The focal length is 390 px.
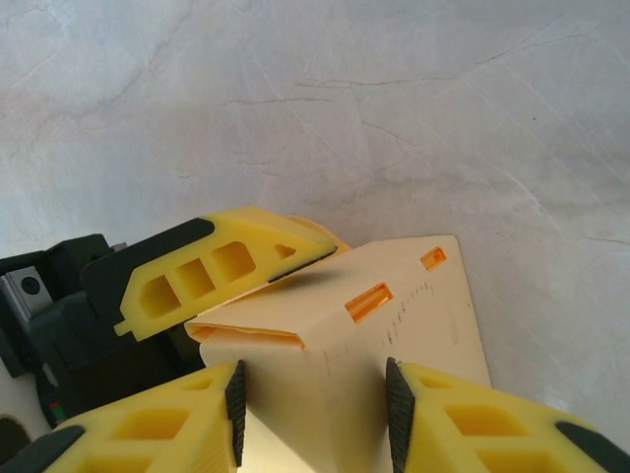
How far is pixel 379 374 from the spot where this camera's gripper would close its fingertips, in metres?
0.016

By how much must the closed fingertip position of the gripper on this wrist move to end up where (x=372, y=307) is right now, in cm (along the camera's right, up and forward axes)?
(1.5, 1.7, 0.8)

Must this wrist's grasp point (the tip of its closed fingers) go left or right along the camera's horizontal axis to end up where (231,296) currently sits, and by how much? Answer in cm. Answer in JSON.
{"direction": "left", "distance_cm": 2.4}

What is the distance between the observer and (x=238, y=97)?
20.7cm

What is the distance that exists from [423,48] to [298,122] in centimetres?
6.6

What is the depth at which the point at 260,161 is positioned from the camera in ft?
0.677

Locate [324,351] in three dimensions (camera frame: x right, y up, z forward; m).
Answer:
(0.003, -0.025, 0.084)

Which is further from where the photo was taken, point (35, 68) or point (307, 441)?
point (35, 68)

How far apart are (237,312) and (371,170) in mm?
96

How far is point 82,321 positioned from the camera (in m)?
0.107

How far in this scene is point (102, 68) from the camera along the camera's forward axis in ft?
0.903

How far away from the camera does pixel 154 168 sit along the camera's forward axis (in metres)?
0.262

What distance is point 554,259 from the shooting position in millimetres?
137

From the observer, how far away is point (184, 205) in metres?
0.250

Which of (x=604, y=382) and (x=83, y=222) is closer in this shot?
(x=604, y=382)

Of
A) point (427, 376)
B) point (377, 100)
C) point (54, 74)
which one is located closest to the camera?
point (427, 376)

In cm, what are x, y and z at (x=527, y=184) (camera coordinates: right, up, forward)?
(7.7, 1.9, 13.7)

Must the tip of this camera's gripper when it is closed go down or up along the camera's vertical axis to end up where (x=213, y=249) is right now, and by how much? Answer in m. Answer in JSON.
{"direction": "up", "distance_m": 0.032}

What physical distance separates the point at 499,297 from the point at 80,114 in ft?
1.060

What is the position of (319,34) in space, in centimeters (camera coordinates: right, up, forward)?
(0.4, 9.1, 17.3)

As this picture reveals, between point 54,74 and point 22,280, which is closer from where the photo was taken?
point 22,280

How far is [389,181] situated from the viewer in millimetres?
167

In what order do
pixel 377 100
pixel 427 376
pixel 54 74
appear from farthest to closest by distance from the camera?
pixel 54 74 → pixel 377 100 → pixel 427 376

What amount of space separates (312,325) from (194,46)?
0.646 ft

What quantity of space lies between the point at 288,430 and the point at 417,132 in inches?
4.72

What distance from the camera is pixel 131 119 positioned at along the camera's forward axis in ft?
0.874

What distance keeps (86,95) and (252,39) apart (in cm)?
17.4
